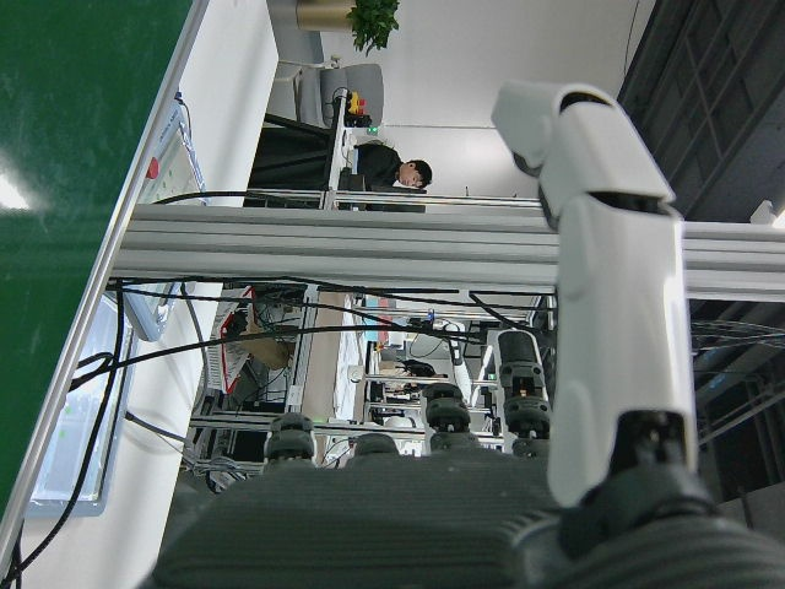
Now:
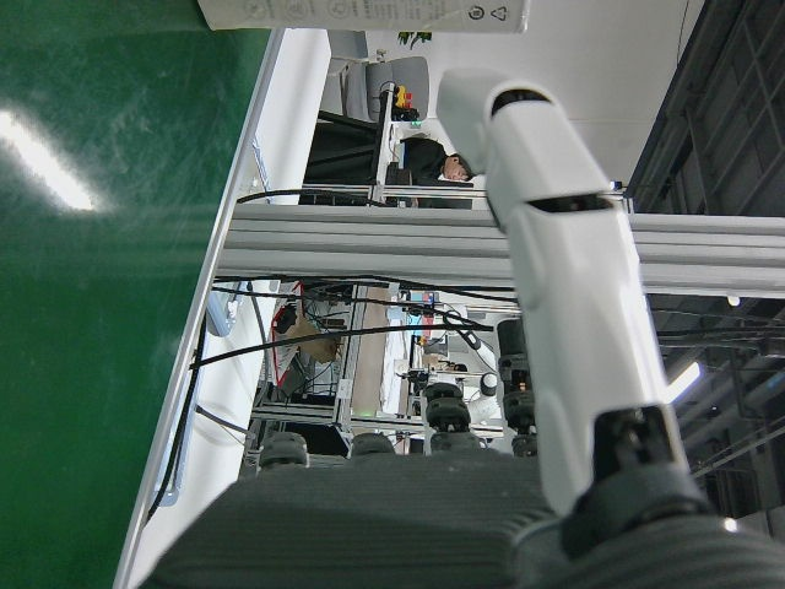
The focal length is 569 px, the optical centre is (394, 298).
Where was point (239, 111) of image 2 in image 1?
[140, 107]
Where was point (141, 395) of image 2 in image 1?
[13, 396]
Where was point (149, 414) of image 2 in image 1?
[23, 415]
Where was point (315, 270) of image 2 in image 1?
[233, 271]
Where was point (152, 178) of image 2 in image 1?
[25, 171]
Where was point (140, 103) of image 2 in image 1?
[8, 94]
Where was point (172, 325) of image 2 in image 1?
[53, 324]
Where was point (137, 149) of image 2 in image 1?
[5, 140]
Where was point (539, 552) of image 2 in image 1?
on the gripper
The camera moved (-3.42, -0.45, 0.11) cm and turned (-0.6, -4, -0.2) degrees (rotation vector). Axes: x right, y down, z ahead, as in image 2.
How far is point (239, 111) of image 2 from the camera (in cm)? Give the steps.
In image 1: (140, 107)
Lens distortion: small
With the camera's turn undone = (140, 107) rotated by (0.6, 4, 0.2) degrees = (186, 105)
Shift in x = 186 - 239 = -53 px
Pixels from centre = 186 - 394 = -208 px
Depth = (focal length * move right - pixels from centre * move ahead) / shift = (569 * (-3.42) - (-208) * 0.11) / (-53) = (-1945.98 - (-22.88)) / (-53) = -1923.1 / (-53) = 36.3 cm
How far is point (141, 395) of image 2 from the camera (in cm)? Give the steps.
In image 1: (13, 396)
Lens distortion: small
With the camera's turn undone = (13, 396) rotated by (0.6, 4, 0.2) degrees = (68, 385)
Shift in x = 68 - 141 = -73 px
Pixels from centre = 68 - 394 = -326 px
Depth = (focal length * move right - pixels from centre * move ahead) / shift = (569 * (-3.42) - (-326) * 0.11) / (-73) = (-1945.98 - (-35.86)) / (-73) = -1910.12 / (-73) = 26.2 cm
